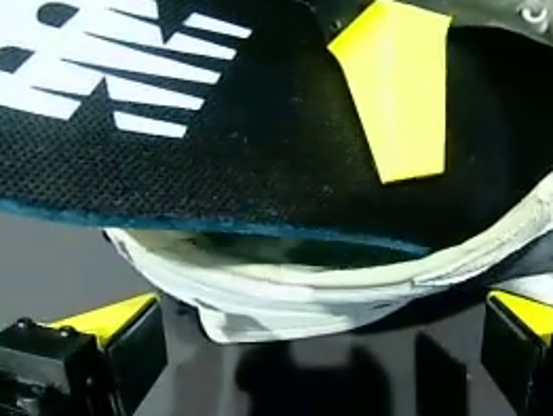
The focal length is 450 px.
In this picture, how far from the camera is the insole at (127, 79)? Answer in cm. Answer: 6.6
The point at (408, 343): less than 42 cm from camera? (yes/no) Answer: yes
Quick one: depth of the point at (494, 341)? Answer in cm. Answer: 10.1
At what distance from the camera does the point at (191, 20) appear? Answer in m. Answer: 0.076
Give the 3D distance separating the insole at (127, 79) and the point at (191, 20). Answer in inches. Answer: 0.8
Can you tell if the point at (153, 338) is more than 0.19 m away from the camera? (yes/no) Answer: no
